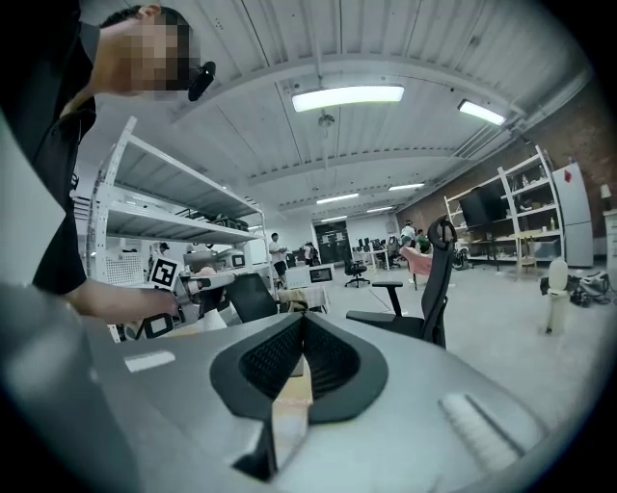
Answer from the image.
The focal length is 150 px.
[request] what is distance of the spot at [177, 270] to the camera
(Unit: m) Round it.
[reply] About 0.25 m.
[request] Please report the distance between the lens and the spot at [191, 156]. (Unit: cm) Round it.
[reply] About 185 cm.
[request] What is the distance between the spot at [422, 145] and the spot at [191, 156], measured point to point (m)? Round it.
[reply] About 4.53 m.
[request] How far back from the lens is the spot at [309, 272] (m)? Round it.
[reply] About 1.82 m.
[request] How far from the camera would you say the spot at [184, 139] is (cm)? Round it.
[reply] About 148 cm.
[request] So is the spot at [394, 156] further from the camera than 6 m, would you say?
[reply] No.
